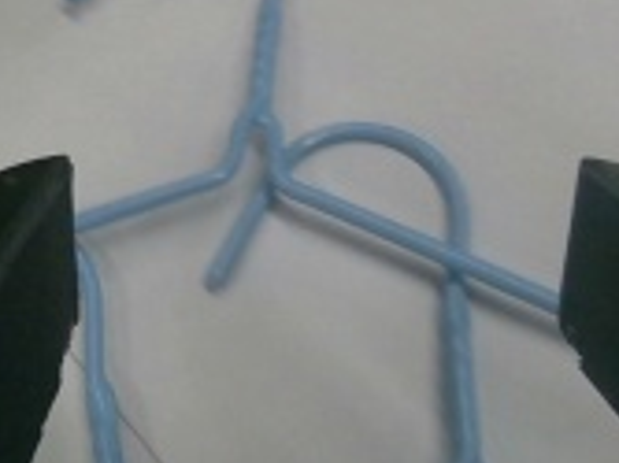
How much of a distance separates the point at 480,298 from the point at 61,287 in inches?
4.49

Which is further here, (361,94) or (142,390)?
(361,94)

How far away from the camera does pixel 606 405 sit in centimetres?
17.6

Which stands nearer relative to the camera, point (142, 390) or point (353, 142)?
point (142, 390)

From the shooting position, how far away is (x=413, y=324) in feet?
0.599

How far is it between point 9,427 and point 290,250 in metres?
0.116

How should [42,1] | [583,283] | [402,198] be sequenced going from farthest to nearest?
1. [42,1]
2. [402,198]
3. [583,283]

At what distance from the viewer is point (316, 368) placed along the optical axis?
178 mm

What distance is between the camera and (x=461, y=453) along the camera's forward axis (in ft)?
0.560

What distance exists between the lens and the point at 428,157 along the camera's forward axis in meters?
0.196

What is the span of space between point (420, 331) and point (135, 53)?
0.335 ft

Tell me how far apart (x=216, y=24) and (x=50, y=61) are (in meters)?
0.046

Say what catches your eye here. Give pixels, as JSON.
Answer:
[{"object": "tangled light-blue wire hangers", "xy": [268, 150]}]

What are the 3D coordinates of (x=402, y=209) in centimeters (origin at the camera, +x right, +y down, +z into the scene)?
(2.1, -0.6, 19.3)

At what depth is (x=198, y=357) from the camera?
0.179 meters

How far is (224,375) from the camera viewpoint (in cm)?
17.7

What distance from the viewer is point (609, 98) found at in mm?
205

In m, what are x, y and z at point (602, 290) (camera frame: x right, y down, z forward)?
(0.034, 0.007, 0.097)
